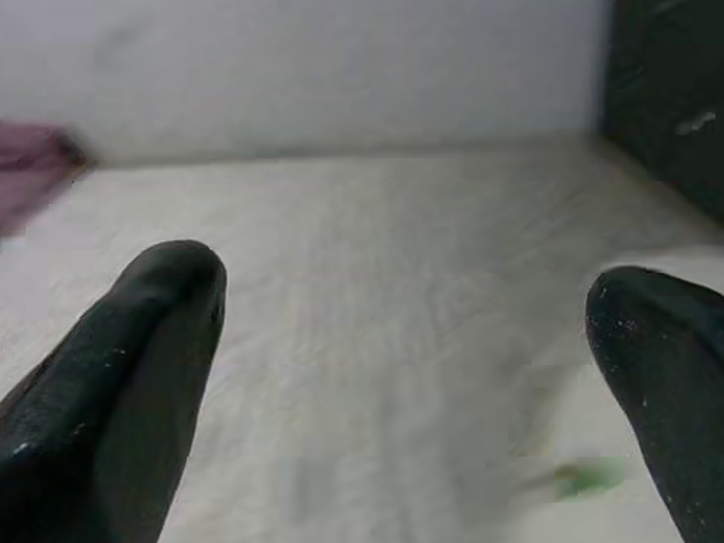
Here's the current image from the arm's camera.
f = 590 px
The range from the camera to the spot at pixel (516, 469) is 556 millimeters.
In this image, the depth of the spot at pixel (437, 411) is roughly 629 millimeters.
Taking depth into account, the spot at pixel (683, 342) and the spot at pixel (437, 411) are 573 millimeters apart.
The Euclidean distance from the spot at pixel (2, 250) to the spot at pixel (516, 469) measures 935 millimeters.
The camera is separated from the spot at pixel (683, 342) by 75 millimeters.
